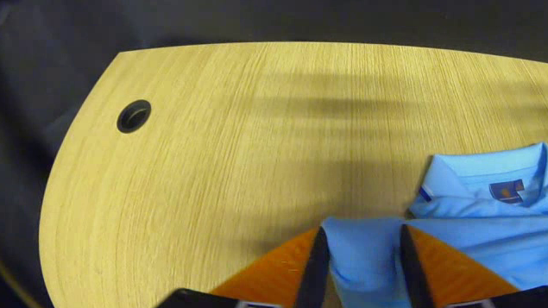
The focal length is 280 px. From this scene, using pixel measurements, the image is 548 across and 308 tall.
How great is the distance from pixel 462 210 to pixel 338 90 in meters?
0.191

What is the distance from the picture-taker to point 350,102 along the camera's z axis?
0.910 feet

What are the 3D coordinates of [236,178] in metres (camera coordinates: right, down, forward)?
(-0.037, 0.026, 0.260)

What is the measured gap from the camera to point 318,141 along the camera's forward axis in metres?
0.261

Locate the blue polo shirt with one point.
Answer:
[502,228]

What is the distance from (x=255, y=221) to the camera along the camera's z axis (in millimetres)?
235

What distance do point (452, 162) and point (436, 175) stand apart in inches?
0.97

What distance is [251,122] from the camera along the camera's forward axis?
0.949 ft

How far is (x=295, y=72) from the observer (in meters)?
0.316

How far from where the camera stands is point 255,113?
295 mm

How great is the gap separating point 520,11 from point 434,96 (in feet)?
0.629

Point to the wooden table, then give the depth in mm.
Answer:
[199,167], 275 mm

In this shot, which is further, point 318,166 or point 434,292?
point 318,166

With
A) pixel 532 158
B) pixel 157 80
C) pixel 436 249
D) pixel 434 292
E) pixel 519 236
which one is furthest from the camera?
pixel 157 80

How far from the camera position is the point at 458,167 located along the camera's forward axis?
0.208m

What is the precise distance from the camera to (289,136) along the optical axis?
0.887 feet

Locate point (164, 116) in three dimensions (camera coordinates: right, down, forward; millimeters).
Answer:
(-139, -46, 324)

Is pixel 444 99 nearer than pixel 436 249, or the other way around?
pixel 436 249

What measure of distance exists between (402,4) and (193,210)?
1.122 feet
